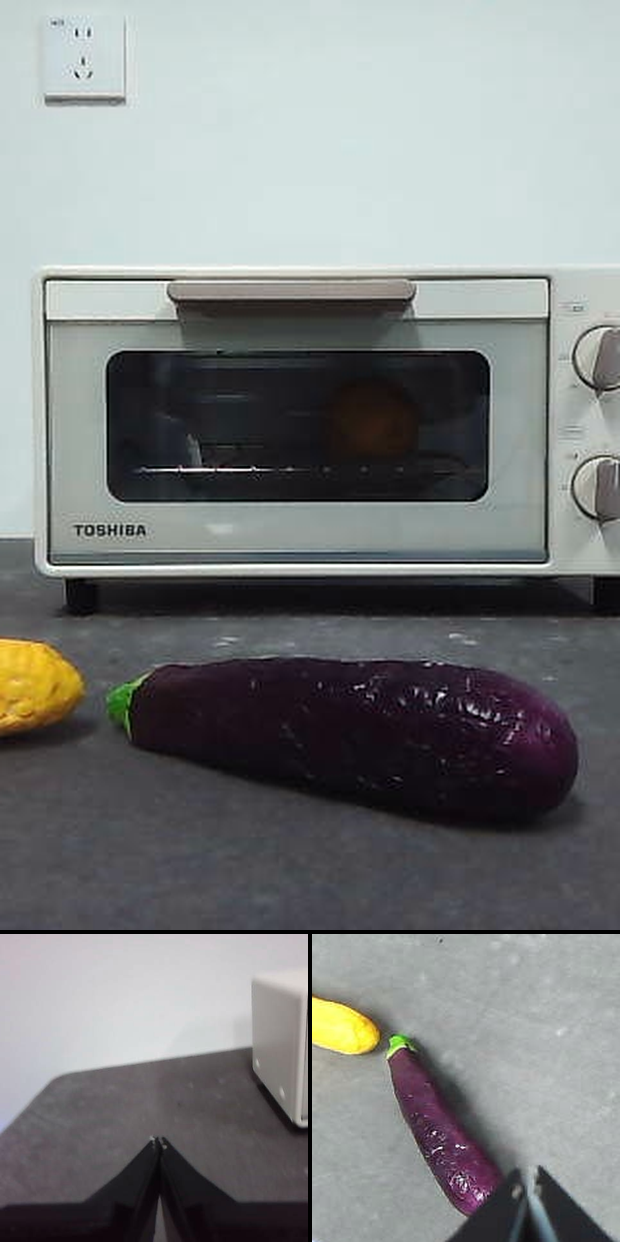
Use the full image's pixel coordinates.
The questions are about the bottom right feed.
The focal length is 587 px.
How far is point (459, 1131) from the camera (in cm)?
38.6
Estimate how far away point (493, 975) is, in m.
0.476
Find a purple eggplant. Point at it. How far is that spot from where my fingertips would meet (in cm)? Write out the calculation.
Where the fingertips would meet: pixel (528, 1183), depth ≈ 13.4 cm
Purple eggplant: pixel (438, 1130), depth ≈ 38.7 cm
Forward = object depth - fingertip depth = 38.7 - 13.4 = 25.3 cm
Right of the fingertips ≈ -6.0 cm
Down from the fingertips ≈ 1.4 cm
Total distance = √(forward² + right² + down²) = √(25.3² + (-6.0)² + 1.4²) = 26.0 cm
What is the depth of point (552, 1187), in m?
0.118
